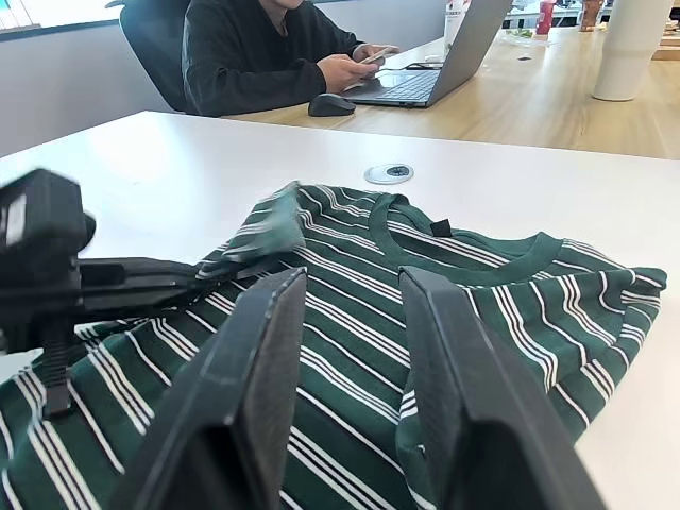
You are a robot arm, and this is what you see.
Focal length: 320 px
farther-by the mouse at x=332, y=104 vs pixel x=317, y=146 ... 13 cm.
larger camera distance the laptop at x=468, y=48 or the wooden desk at x=551, y=106 ... The laptop.
direct distance the wooden desk at x=551, y=106–the mouse at x=332, y=104 ... 38 cm.
distance from camera to pixel x=624, y=299 ... 20 cm.
depth reading for pixel x=466, y=307 ... 7 cm.
distance camera to pixel x=360, y=252 ... 26 cm.
distance pixel x=624, y=299 to the laptop at x=468, y=48 ... 63 cm.
